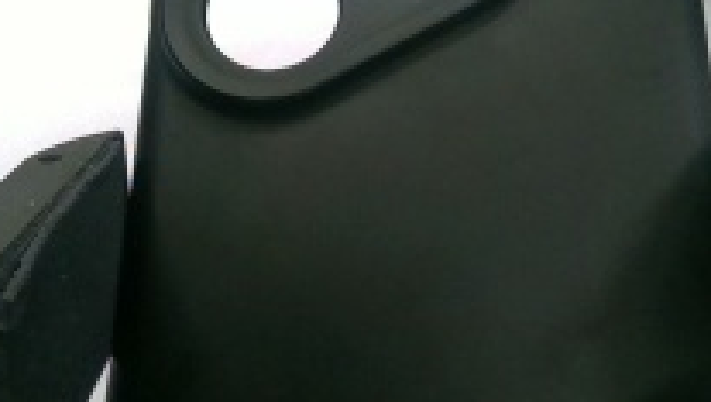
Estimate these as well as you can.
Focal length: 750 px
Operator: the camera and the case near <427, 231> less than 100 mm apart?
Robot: Yep
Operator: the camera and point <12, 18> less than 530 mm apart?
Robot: Yep
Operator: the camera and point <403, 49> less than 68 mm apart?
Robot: Nope
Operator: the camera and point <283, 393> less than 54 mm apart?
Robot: Nope
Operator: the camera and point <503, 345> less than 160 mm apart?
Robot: Yep
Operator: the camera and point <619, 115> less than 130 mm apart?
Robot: Yep
